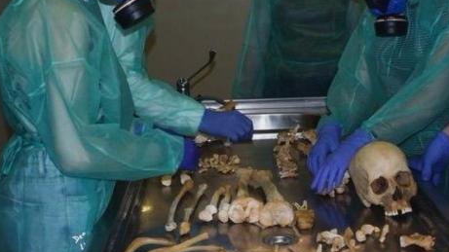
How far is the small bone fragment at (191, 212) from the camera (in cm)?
227.1
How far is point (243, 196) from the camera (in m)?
2.221
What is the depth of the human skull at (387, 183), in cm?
230.1
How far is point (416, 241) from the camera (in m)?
1.983
